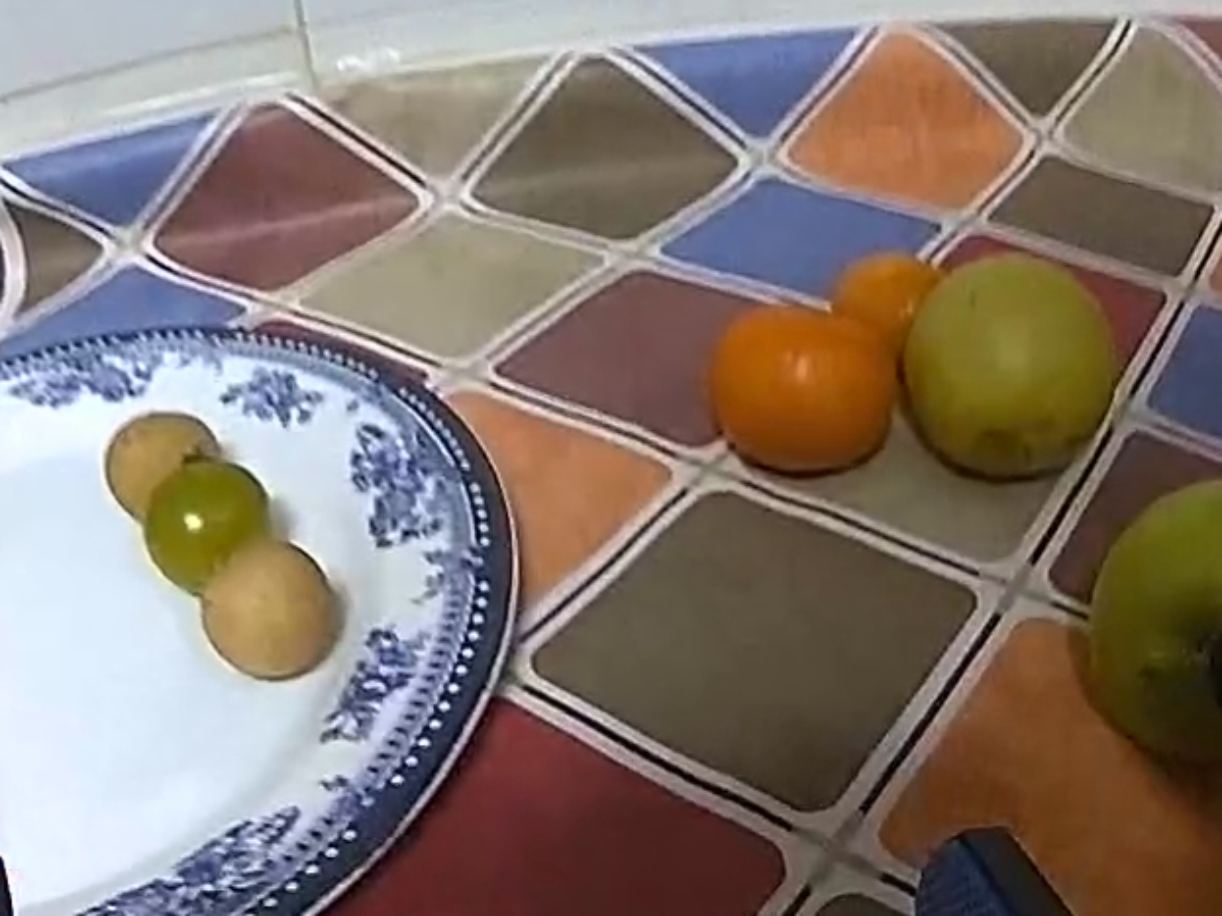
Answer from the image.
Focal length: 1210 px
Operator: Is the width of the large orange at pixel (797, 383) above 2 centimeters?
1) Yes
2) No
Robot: 1
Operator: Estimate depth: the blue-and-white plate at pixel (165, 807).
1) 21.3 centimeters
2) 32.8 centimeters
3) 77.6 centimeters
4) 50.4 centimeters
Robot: 1
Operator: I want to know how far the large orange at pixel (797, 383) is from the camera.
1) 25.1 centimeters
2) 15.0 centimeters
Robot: 1
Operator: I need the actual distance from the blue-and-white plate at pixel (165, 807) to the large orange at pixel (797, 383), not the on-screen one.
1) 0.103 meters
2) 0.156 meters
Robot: 2
